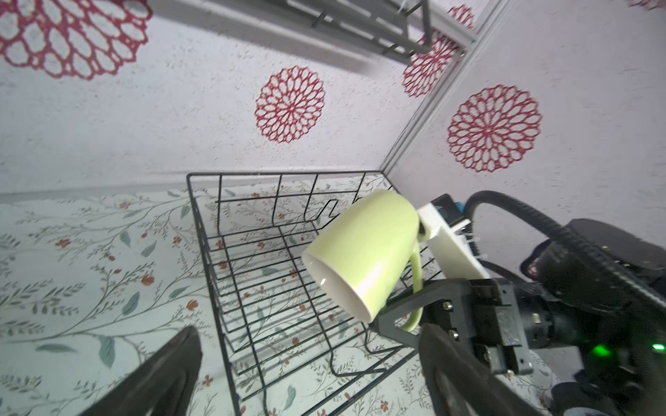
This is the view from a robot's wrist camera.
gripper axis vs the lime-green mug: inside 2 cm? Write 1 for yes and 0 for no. 0
